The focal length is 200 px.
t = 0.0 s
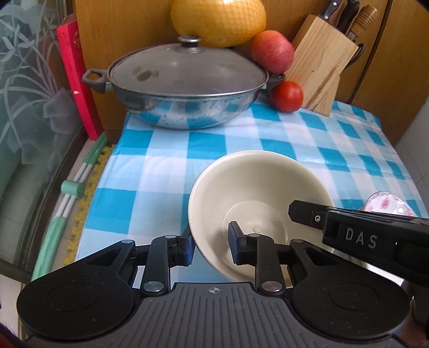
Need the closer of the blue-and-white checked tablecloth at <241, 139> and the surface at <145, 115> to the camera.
the surface at <145, 115>
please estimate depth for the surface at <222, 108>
25.2cm
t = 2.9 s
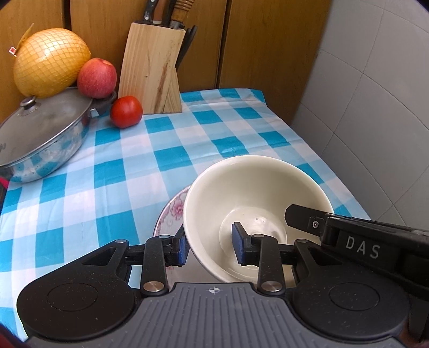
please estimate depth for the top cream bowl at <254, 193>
17.9cm
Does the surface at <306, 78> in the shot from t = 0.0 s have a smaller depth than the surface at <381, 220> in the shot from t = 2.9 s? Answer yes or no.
yes
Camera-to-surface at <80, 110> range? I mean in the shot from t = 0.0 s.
58.6cm
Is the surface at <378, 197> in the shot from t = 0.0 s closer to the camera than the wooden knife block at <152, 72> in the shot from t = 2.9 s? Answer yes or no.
yes
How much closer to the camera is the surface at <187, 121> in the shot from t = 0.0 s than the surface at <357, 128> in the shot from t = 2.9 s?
25.4cm
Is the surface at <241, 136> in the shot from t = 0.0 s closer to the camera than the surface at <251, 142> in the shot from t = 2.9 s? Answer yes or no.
yes
